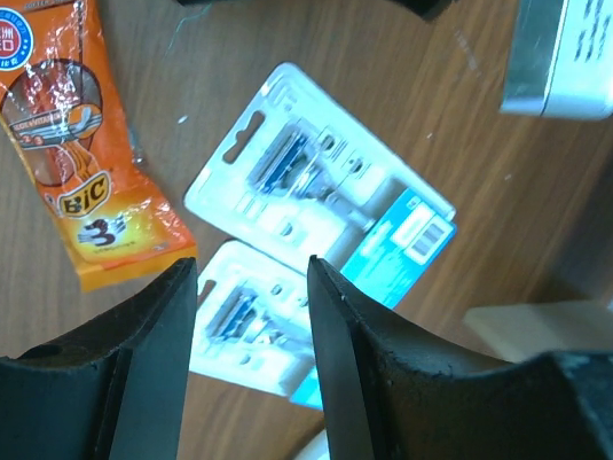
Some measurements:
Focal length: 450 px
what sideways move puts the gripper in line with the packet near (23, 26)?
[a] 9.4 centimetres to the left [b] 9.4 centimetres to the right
a
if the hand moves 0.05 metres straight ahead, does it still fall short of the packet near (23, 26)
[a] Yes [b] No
a
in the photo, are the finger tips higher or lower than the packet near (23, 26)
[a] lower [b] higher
a
